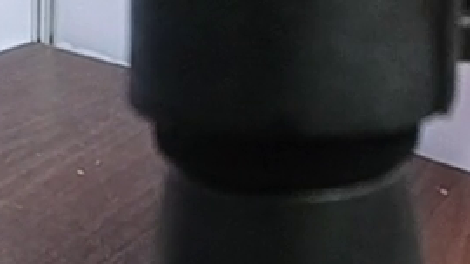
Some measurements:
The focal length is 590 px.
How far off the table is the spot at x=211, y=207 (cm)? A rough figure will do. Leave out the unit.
22
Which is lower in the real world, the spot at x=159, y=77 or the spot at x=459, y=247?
spot at x=459, y=247
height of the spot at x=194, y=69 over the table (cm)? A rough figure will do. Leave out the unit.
23
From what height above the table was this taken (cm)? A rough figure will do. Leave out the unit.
24
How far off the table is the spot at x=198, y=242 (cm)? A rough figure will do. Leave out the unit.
22
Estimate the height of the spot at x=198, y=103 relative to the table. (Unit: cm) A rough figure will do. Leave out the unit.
23
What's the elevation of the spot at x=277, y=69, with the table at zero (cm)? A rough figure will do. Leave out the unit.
23
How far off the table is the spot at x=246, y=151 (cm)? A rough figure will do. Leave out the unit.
23
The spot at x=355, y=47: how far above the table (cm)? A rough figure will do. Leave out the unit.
23
